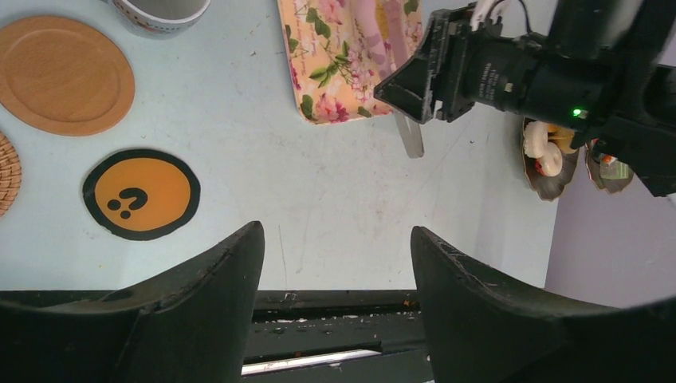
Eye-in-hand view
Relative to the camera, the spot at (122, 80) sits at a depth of 284mm.
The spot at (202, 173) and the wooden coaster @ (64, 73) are 129mm apart.
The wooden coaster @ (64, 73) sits 262mm from the camera.
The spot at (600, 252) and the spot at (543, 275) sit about 129mm from each other.
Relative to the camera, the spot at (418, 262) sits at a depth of 135mm.
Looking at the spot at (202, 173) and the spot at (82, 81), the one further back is the spot at (202, 173).
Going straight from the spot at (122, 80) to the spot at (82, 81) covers 28mm.
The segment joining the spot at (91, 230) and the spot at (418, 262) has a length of 283mm.
